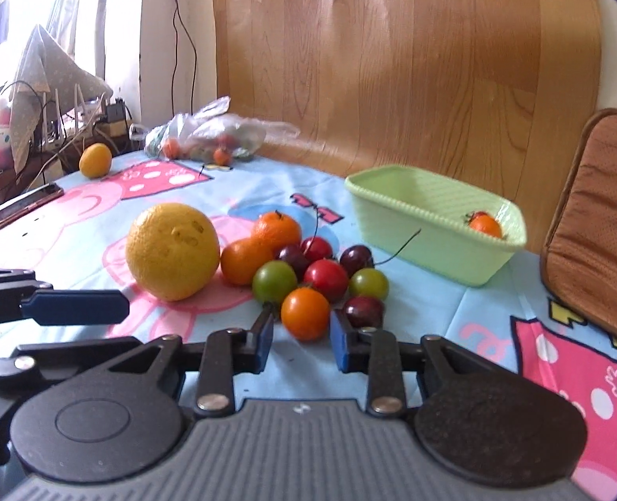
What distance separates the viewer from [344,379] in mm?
146

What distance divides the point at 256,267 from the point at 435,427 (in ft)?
0.532

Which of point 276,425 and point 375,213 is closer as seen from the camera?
point 276,425

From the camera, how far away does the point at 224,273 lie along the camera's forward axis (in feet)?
0.653

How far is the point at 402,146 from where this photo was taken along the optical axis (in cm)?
42.2

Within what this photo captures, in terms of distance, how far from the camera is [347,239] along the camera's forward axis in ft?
0.915

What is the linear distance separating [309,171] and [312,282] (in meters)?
0.319

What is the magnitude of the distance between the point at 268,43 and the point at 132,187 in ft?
1.275

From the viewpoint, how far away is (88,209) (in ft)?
0.987

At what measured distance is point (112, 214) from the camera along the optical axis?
0.294 meters

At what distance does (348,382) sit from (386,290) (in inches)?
2.74

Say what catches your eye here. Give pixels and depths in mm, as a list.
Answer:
- lone yellow fruit (95, 160): 399 mm
- orange cherry tomato (306, 313): 156 mm
- big yellow-orange citrus (173, 251): 164 mm
- light green basket (433, 224): 211 mm

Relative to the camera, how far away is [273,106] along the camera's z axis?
55.5cm

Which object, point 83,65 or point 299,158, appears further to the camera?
point 83,65

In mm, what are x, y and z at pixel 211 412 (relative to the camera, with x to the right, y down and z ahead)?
(-20, 34, 52)

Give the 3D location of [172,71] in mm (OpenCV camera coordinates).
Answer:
(-376, -500, 644)

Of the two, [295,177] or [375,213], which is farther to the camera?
[295,177]

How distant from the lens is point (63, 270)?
0.652 ft
